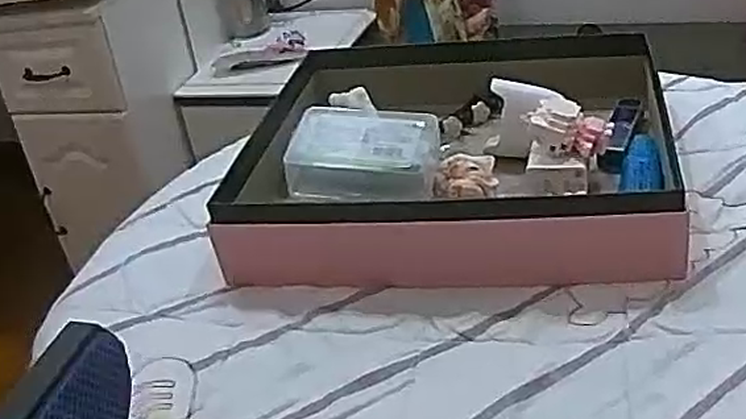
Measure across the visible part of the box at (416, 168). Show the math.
Real size ≈ 30.0 cm
Endpoints: (225, 177), (675, 156)
Size in pixels = √((675 - 225)² + (177 - 156)²) = 450 px
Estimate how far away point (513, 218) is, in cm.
44.8
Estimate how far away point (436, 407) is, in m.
0.383
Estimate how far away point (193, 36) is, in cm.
157.3
